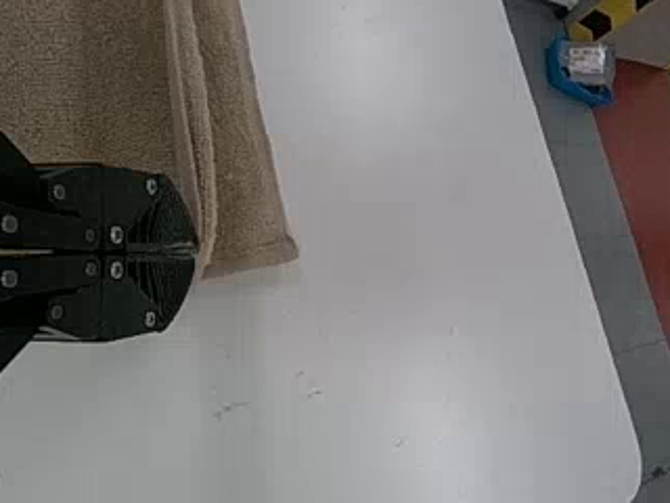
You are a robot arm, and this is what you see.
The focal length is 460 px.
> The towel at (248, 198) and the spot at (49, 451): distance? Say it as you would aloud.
Sixteen centimetres.
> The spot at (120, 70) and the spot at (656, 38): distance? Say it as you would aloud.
Two hundred fifty-seven centimetres.
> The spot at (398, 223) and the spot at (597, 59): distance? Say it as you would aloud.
One hundred ninety-six centimetres.
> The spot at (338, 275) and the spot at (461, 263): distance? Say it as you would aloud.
Eleven centimetres.
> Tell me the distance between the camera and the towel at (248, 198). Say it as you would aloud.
Twenty-seven centimetres.
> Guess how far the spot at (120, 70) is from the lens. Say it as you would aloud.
Twenty-seven centimetres.
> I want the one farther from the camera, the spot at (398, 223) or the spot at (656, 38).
The spot at (656, 38).
